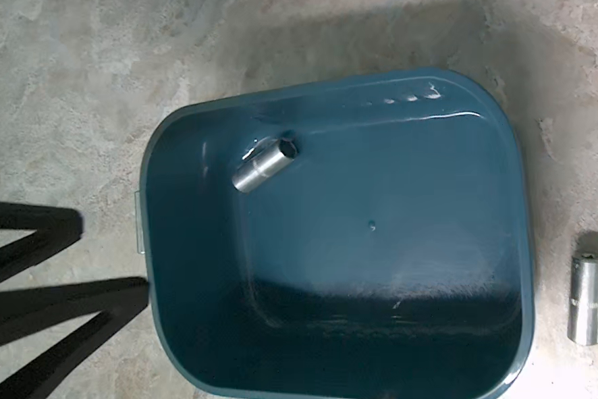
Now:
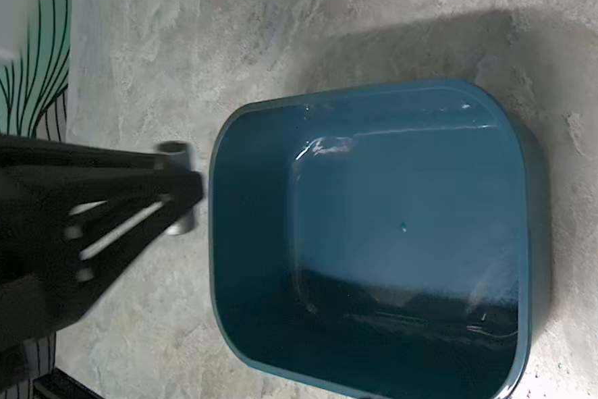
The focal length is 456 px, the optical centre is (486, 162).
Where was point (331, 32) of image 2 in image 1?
[278, 10]
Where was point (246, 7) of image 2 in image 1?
out of view
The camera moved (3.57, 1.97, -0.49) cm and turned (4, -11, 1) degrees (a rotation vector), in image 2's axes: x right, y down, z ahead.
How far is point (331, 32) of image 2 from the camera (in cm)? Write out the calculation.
Match in image 1: (278, 10)
Lens distortion: small, but non-square pixels can throw off triangulation
Estimated depth ~ 33.9 cm
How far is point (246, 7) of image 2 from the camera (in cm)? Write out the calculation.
Match in image 1: out of view, so can't triangulate
Estimated depth ~ 38.0 cm
